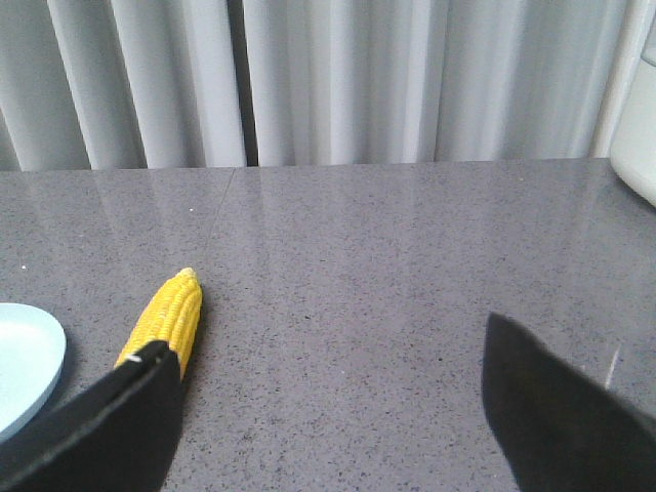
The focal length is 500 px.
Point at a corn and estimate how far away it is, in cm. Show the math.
Pixel: (169, 320)
Edge pixels: (142, 313), (195, 331)
Span in pixels = sqrt((195 - 142)^2 + (331 - 313)^2) = 56 px
Real span: about 4.5 cm
Depth = focal length * real span / span in pixels = 500 * 4.5 / 56 = 40.2 cm
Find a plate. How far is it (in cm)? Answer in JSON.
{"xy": [33, 340], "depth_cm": 44.1}
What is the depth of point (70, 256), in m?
0.57
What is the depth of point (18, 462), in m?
0.07
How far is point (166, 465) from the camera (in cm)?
10.6
